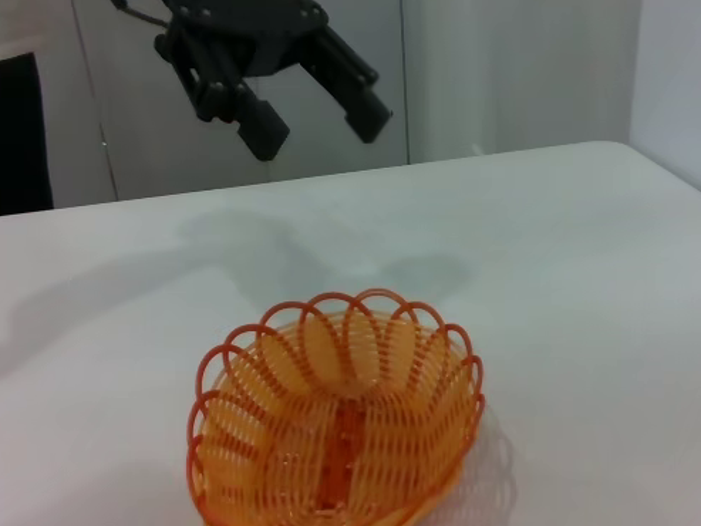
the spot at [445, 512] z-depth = 16.2 inches
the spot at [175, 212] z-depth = 28.8 inches
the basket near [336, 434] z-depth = 17.9 inches
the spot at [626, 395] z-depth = 19.1 inches
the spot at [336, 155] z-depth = 84.3 inches
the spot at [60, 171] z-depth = 73.0 inches
